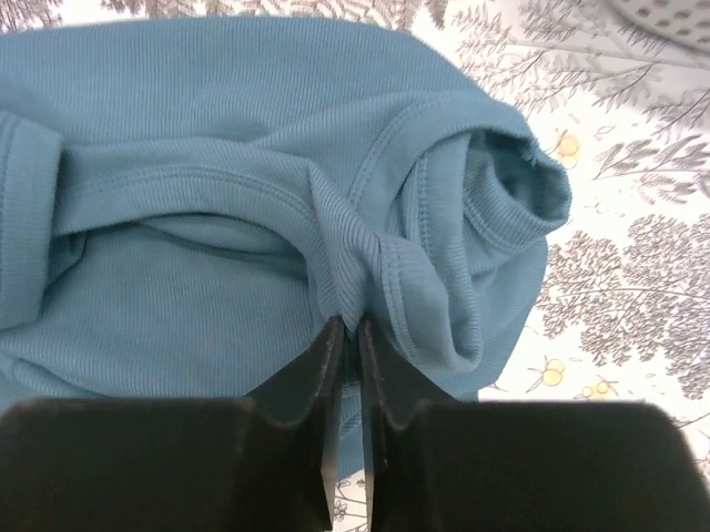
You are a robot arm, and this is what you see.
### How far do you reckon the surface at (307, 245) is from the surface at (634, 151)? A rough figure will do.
181 mm

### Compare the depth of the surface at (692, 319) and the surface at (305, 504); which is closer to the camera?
The surface at (305, 504)

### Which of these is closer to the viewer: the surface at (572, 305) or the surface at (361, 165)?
The surface at (361, 165)

